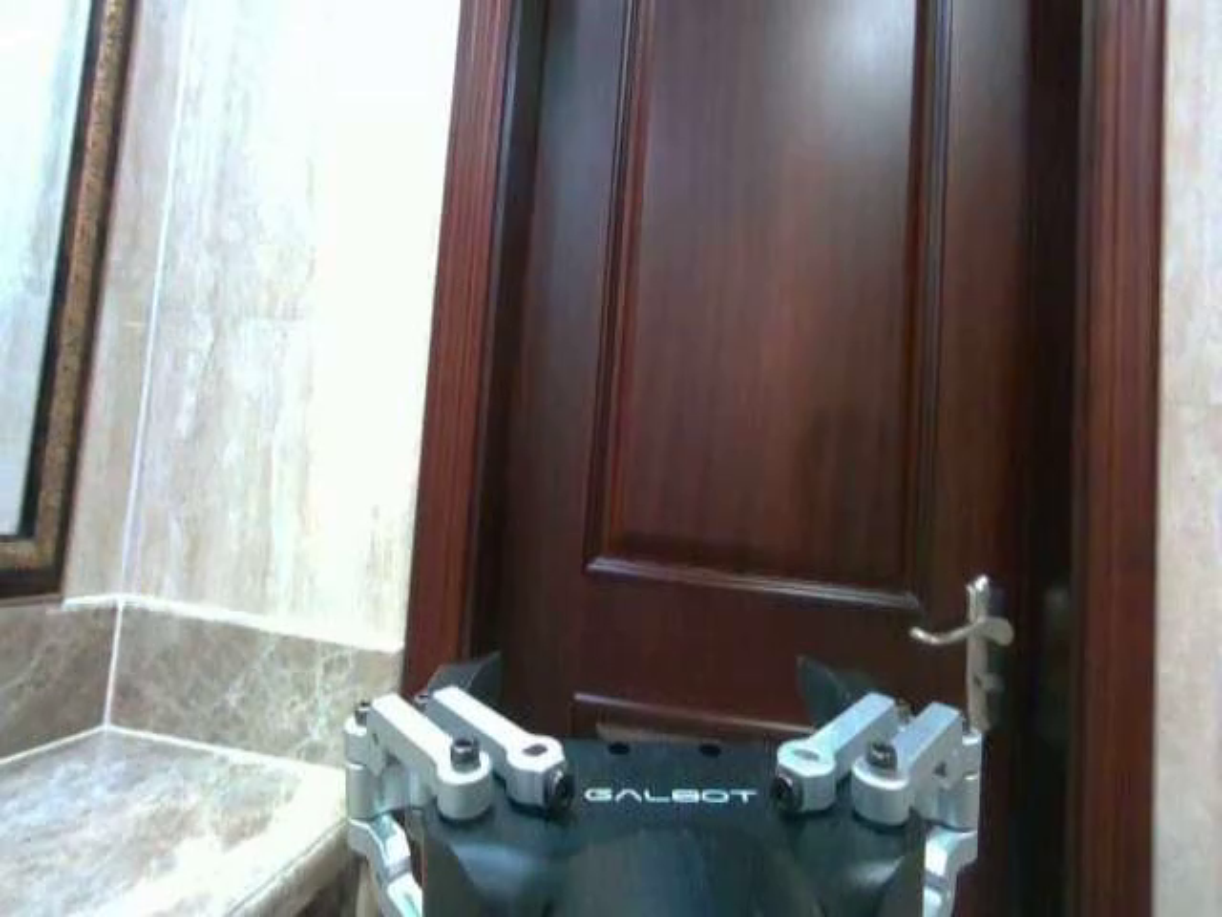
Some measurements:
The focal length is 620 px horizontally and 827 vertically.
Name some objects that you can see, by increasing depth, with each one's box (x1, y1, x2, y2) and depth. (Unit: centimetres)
- framed mirror: [0, 0, 136, 598], 69.7 cm
- brown wooden door: [496, 0, 1029, 734], 83.6 cm

